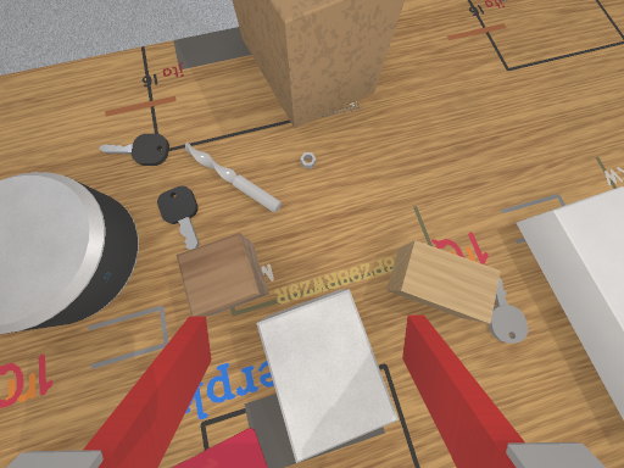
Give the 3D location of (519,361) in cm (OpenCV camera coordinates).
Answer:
(12.5, 7.6, 14.5)

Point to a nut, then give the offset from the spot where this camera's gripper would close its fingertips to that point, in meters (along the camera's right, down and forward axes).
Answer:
(307, 156), offset (-0.001, -0.102, 0.058)

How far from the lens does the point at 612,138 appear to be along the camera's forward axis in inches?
7.11

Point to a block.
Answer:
(324,373)

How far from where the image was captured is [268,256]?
6.21 inches

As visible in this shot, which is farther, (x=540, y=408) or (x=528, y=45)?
(x=528, y=45)

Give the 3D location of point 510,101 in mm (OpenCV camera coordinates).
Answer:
(153, -102, 187)

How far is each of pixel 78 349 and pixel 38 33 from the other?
1.687 m

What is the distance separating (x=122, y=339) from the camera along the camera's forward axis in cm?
14.5

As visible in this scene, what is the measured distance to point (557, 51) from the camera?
0.198 metres

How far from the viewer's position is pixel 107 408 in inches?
5.40

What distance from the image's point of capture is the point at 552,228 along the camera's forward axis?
0.467 ft

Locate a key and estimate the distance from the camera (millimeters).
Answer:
[180,212], 160 millimeters

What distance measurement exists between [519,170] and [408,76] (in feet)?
0.355

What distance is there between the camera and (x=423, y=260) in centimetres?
13.3

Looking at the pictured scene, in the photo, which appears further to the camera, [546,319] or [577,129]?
[577,129]

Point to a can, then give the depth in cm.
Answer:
(60, 251), 12.2 cm

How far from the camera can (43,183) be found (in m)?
0.130

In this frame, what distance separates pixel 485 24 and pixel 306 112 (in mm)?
179

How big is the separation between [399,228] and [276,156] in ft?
0.327

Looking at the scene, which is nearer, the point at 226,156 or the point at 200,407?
the point at 200,407
